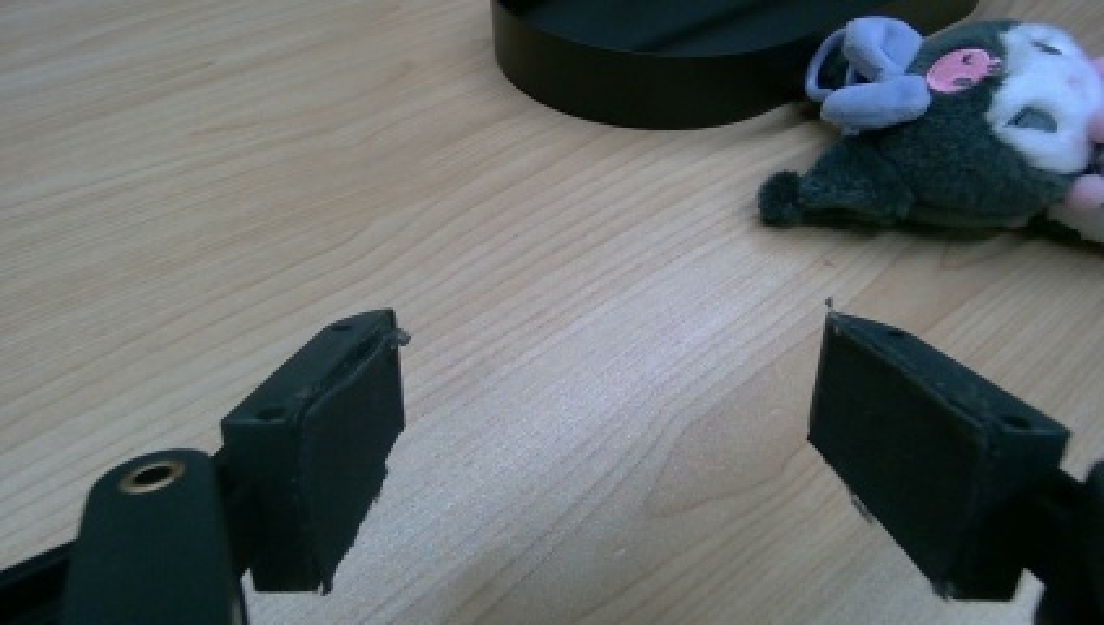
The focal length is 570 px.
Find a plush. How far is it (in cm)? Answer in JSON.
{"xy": [964, 110], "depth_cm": 16.1}
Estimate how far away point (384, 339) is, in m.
0.089
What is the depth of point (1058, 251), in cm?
18.2
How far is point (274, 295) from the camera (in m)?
0.173
